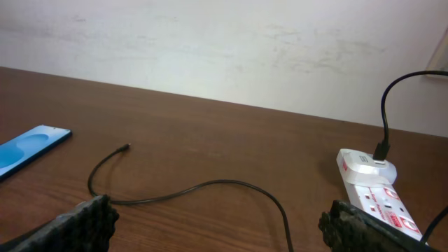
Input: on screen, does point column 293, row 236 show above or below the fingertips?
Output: below
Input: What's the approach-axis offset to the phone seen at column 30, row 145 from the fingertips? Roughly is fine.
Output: 26 centimetres
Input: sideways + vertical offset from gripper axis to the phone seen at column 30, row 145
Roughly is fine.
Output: left 33 centimetres; down 12 centimetres
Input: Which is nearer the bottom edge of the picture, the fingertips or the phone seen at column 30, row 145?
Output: the fingertips
